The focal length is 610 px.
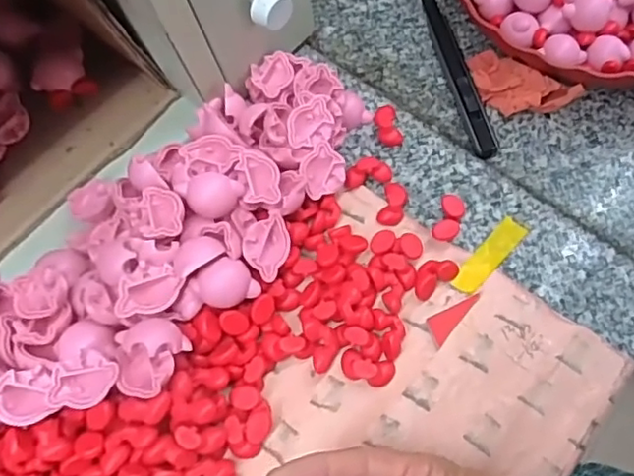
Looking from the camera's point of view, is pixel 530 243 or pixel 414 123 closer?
pixel 530 243

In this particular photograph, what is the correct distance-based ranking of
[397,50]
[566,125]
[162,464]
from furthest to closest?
[397,50], [566,125], [162,464]

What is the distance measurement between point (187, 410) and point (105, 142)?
0.641ft

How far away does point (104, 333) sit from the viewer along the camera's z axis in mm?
363

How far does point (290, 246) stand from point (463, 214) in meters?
0.112

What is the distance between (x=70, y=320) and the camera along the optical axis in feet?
1.223

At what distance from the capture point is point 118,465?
335 millimetres

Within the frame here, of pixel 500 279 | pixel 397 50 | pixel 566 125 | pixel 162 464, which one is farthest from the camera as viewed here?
pixel 397 50

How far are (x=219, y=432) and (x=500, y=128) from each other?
271 millimetres

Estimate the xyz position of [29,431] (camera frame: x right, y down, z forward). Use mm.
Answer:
(-142, 97, 346)

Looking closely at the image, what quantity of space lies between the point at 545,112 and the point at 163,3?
26.4 centimetres

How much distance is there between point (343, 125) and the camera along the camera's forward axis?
0.425 m

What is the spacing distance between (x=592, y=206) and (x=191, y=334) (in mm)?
268

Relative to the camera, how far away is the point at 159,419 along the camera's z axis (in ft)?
1.100

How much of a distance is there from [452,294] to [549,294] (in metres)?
0.062

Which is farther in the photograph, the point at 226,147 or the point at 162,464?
the point at 226,147

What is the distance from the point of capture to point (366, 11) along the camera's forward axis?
1.604 feet

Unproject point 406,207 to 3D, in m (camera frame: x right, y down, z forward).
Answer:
(0.061, -0.021, 0.406)

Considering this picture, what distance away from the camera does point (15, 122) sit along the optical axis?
43.6cm

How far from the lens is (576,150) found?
0.411 m

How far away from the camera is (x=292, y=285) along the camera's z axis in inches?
15.12

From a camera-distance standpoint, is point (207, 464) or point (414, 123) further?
point (414, 123)

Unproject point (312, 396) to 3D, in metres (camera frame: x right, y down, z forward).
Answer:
(-0.001, 0.091, 0.362)
